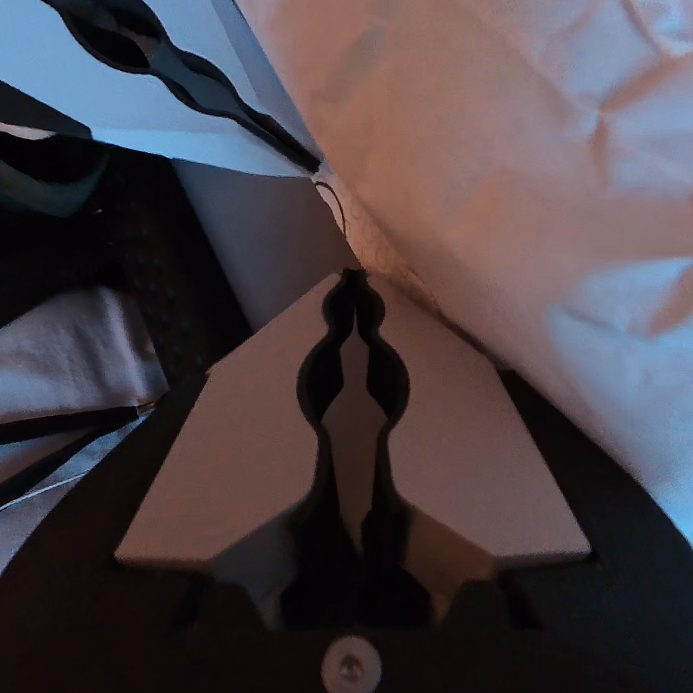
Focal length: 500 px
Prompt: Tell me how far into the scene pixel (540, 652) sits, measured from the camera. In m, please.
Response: Close to 0.053m.

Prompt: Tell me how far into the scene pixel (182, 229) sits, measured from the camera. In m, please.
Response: Close to 0.257m.

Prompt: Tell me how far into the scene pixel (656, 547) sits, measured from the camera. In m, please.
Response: Close to 0.066m.

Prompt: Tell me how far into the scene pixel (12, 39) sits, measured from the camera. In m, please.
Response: Close to 0.135m.

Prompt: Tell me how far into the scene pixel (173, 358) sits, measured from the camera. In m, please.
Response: Close to 0.282m.

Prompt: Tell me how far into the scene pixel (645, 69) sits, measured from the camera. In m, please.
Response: Close to 0.053m.

